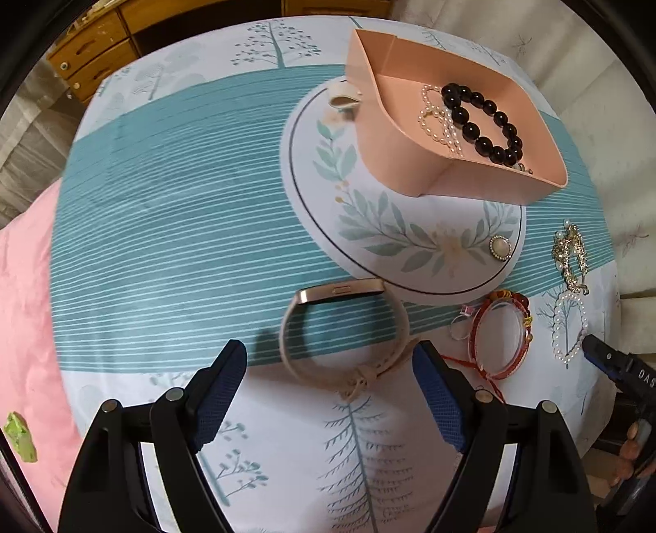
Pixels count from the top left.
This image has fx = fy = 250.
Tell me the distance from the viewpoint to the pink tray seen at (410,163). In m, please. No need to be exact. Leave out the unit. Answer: 0.12
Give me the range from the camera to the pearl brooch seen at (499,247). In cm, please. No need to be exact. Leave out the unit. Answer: 15
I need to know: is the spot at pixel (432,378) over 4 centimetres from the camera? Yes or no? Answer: yes
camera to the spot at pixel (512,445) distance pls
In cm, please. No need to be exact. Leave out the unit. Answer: 13
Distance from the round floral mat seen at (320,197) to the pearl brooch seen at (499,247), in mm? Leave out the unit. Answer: 132
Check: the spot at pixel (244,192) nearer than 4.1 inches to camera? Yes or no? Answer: no
